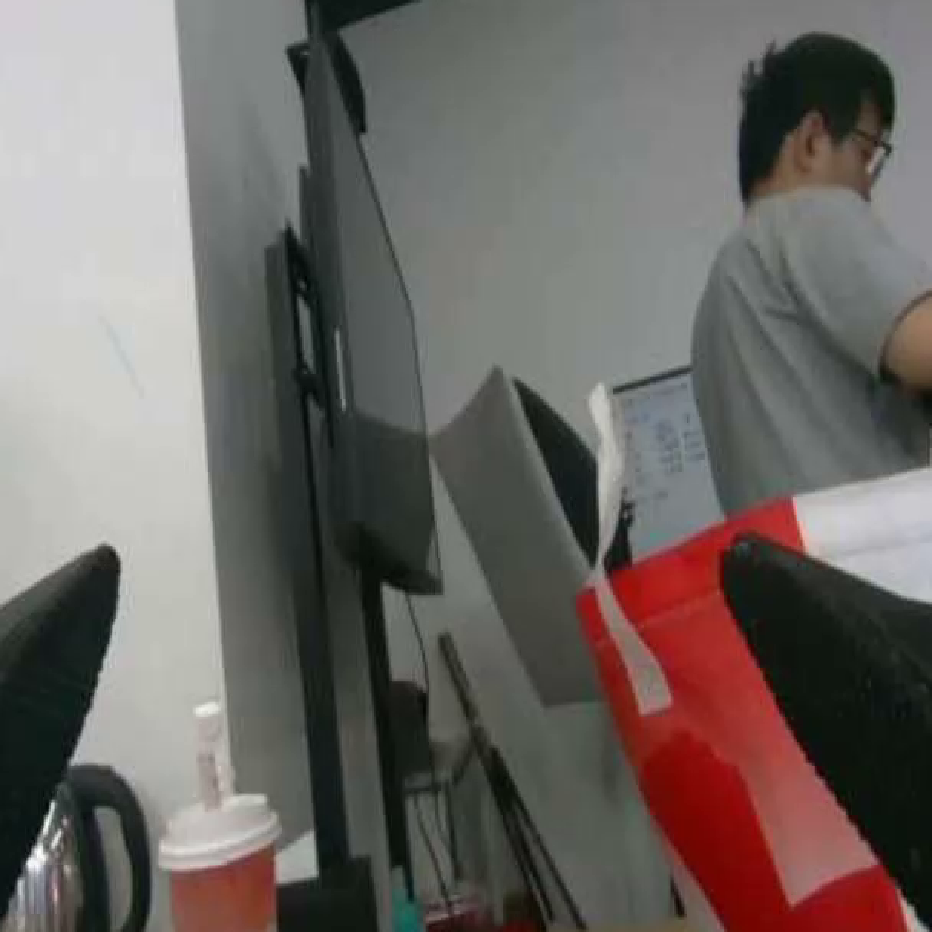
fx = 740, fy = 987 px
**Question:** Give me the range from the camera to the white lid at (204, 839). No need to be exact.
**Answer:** 20 in

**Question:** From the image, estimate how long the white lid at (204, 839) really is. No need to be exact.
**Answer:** 3 in

